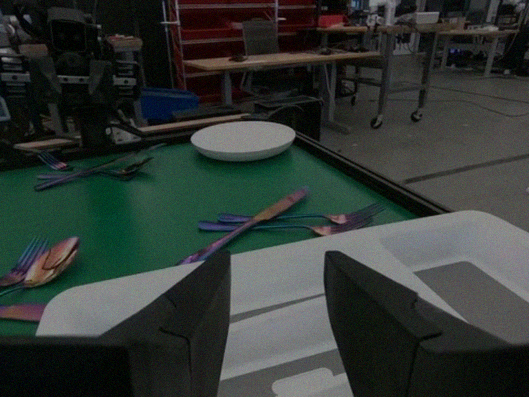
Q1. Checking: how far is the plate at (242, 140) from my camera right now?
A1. 0.68 m

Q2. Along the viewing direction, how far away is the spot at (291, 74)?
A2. 3.67 m

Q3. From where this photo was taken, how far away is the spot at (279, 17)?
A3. 3.72 m

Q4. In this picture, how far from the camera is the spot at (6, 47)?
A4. 2.14 m

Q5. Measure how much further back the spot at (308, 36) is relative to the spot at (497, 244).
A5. 3.61 m

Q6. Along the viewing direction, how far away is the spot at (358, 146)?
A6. 3.18 m

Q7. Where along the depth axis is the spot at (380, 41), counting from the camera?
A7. 3.57 m

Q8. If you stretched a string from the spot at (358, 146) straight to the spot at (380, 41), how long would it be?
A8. 1.20 m

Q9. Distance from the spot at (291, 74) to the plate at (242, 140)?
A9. 3.22 m

